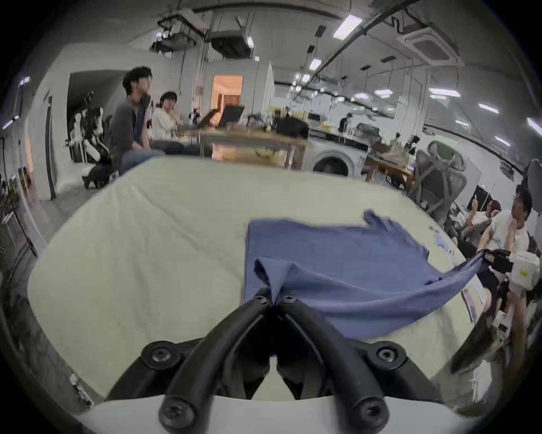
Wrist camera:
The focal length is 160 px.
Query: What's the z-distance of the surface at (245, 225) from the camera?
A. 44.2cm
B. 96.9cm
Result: A
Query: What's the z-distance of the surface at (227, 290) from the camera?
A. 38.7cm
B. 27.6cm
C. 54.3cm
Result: B
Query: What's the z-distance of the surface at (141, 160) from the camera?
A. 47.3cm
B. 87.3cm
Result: B
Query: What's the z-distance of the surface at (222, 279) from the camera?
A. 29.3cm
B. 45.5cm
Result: A
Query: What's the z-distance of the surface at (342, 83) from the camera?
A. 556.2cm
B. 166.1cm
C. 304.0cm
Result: A
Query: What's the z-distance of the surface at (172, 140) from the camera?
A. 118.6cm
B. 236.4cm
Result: A
